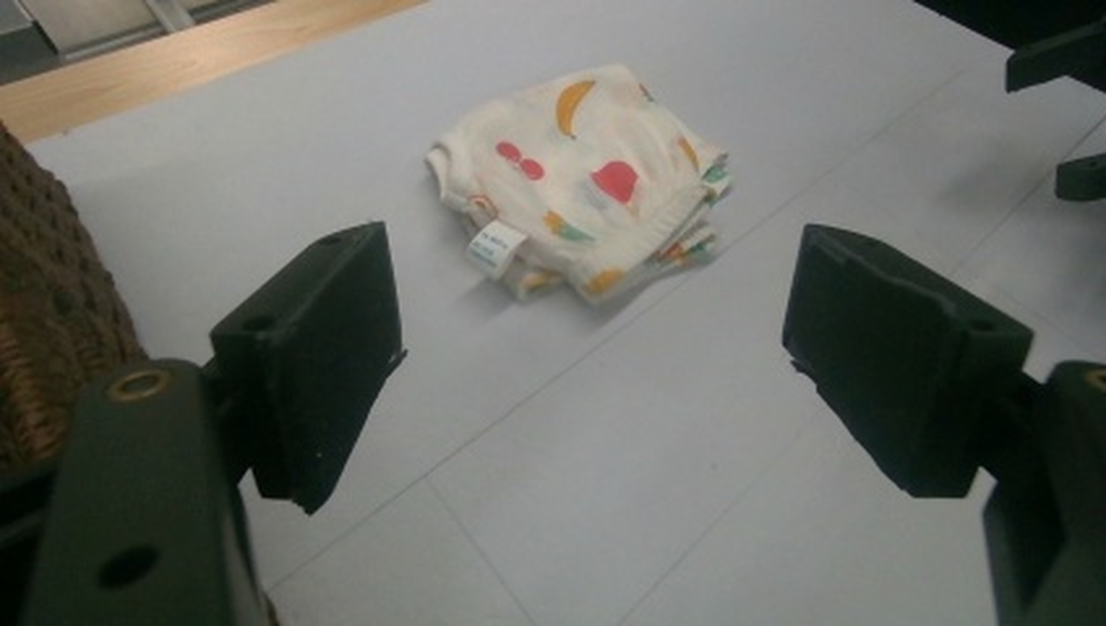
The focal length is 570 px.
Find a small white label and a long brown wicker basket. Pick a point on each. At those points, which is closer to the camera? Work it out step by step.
Small white label: at (496, 241), depth ≈ 26.6 cm
Long brown wicker basket: at (66, 329), depth ≈ 18.8 cm
Compare the depths: 18.8 < 26.6
Closer to the camera: long brown wicker basket
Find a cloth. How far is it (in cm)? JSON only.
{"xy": [575, 163], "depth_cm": 32.8}
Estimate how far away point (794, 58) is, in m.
0.422
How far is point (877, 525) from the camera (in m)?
0.236
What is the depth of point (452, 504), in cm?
22.7
